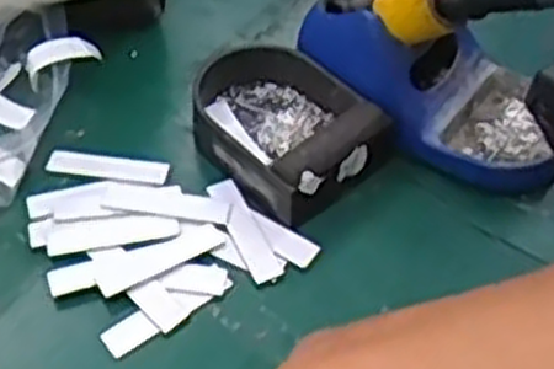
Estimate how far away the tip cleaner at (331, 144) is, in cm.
52.3
